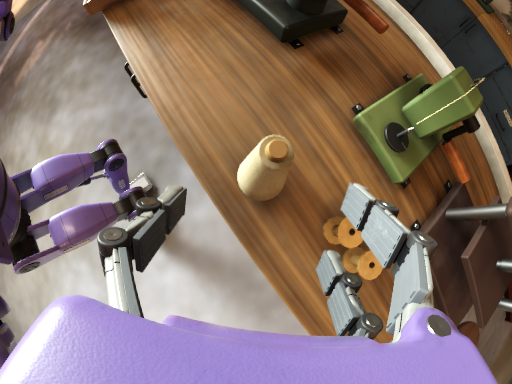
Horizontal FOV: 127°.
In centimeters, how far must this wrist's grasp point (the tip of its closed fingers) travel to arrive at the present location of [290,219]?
20.1

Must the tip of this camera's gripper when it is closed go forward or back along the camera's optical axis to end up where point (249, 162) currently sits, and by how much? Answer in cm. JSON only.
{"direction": "forward", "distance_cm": 10.5}

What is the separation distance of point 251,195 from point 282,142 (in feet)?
0.43

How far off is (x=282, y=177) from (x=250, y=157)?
0.133 ft

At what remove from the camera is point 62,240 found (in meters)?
0.46

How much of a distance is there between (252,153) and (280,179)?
1.61 inches

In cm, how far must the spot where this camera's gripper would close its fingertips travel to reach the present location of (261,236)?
19.3

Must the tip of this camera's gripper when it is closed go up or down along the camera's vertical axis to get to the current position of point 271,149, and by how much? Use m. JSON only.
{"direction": "up", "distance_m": 0.059}

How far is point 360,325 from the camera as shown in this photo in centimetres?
9.9

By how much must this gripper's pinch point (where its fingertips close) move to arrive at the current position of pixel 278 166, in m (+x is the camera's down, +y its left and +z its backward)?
(-0.044, -0.018, -0.068)

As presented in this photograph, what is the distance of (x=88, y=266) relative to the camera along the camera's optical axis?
1.07m

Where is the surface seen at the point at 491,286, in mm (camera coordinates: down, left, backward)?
(173, -430, -237)

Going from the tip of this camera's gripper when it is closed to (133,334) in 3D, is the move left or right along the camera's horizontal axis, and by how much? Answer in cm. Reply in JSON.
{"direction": "left", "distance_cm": 2.0}

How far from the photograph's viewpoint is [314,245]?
338 mm

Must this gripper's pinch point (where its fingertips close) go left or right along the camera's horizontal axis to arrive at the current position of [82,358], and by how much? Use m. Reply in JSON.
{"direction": "left", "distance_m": 0.024}

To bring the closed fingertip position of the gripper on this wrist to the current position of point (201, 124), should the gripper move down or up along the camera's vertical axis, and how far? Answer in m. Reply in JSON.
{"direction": "up", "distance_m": 0.126}

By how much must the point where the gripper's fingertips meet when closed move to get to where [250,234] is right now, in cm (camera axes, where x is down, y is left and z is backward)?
(4.1, 1.1, -18.7)

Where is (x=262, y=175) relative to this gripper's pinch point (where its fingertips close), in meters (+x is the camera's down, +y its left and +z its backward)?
(-0.037, -0.003, -0.089)

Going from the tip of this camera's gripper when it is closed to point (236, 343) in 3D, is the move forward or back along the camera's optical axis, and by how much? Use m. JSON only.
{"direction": "back", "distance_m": 0.117}

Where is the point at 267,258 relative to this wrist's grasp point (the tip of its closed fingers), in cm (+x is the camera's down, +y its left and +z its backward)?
(7.7, -1.4, -18.5)
